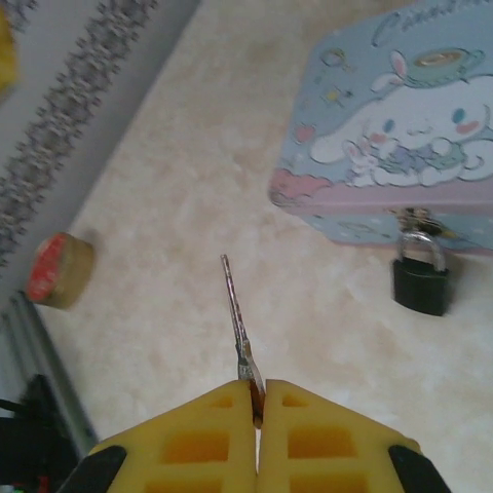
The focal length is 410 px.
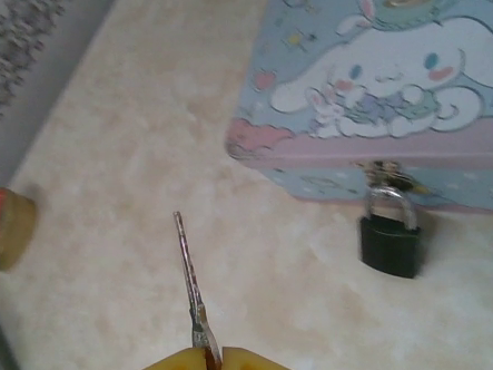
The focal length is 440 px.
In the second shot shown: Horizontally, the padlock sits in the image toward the right.
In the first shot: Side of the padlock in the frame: right.
